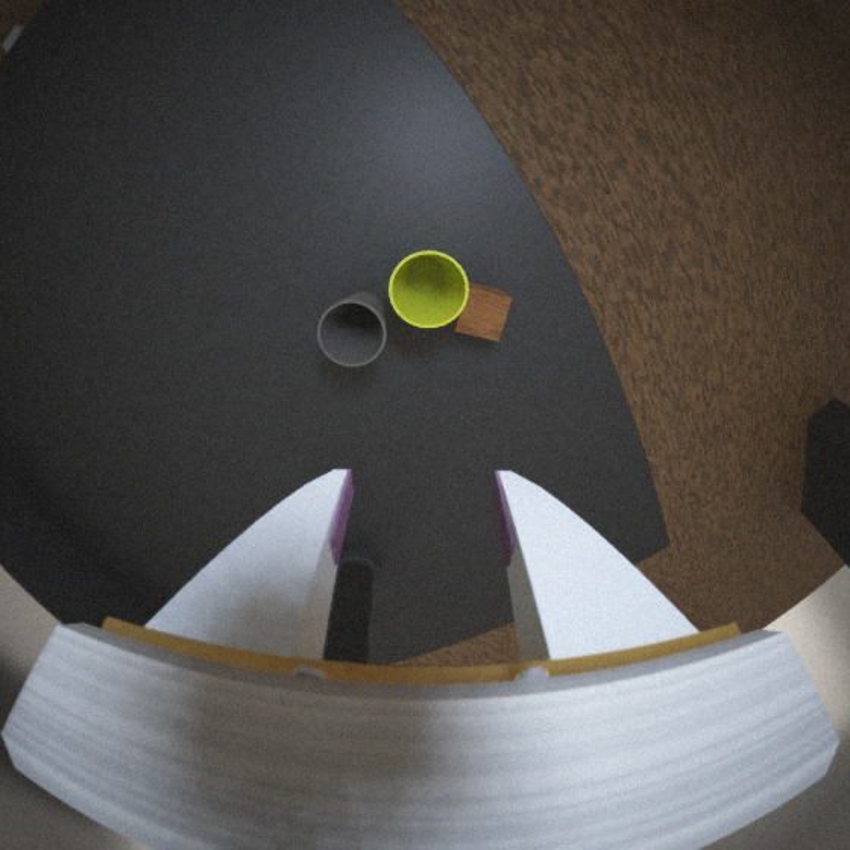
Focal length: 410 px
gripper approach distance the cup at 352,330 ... 0.38 meters
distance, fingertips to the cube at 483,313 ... 0.35 meters
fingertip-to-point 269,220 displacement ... 0.19 meters left, 0.08 meters up and 0.40 meters forward
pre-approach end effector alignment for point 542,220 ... 0.14 meters right and 0.07 meters up
